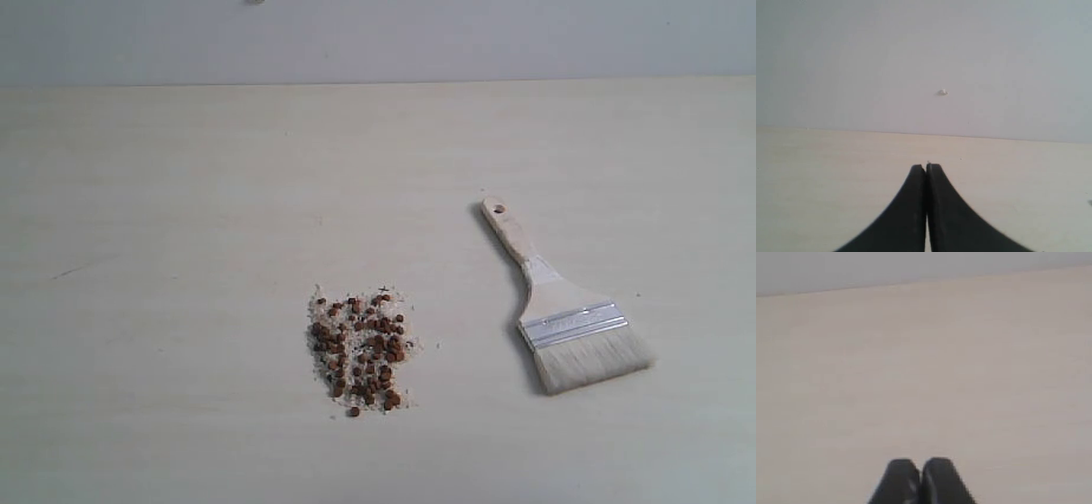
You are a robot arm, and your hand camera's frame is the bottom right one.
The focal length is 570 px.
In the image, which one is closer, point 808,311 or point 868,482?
point 868,482

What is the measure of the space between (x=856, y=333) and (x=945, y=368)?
0.115 meters

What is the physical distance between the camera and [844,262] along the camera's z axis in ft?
2.174

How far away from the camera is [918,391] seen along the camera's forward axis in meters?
0.488

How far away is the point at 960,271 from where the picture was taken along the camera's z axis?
68.6 centimetres

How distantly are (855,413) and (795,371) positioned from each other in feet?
0.303

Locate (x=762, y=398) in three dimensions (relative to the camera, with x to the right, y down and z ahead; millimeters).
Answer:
(-139, 18, 490)

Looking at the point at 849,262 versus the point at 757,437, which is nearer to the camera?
the point at 757,437

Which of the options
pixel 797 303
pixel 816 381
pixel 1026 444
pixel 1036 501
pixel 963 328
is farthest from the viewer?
pixel 797 303

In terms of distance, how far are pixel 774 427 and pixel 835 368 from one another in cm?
9.1

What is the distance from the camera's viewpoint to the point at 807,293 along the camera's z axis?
26.03 inches

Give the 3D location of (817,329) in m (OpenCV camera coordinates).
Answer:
(-0.111, -0.051, 0.589)

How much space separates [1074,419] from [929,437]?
11.5 centimetres

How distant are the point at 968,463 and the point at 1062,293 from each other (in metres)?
0.297

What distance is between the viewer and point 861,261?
66.4cm

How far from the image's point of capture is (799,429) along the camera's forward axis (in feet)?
1.484

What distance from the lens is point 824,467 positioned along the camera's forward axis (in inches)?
16.32

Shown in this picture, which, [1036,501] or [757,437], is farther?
[757,437]

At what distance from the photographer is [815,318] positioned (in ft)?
1.995

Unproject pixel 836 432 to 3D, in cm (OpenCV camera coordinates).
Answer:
(-6.9, 4.2, 44.7)

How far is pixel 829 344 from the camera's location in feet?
1.840

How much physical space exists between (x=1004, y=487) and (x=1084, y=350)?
0.649 feet

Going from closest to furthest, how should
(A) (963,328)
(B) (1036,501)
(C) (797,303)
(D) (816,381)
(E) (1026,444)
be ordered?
(B) (1036,501) < (E) (1026,444) < (D) (816,381) < (A) (963,328) < (C) (797,303)
